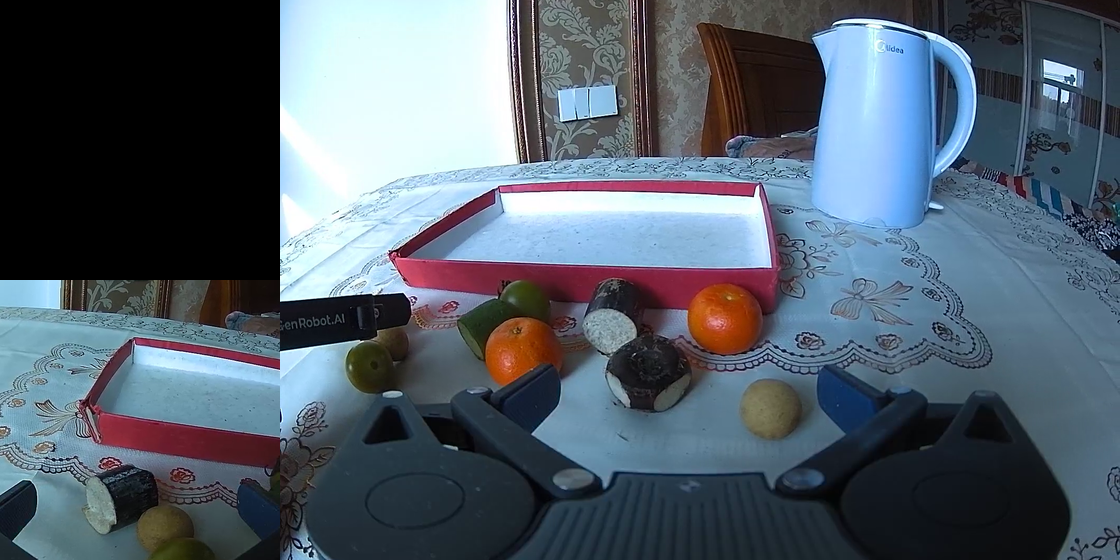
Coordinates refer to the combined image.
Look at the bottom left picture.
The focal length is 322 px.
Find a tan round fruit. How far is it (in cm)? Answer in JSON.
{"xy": [164, 527], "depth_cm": 15.7}
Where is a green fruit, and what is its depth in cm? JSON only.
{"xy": [180, 557], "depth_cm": 13.2}
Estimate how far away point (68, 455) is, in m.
0.233
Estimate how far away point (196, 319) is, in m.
1.323
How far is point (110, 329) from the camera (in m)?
0.546
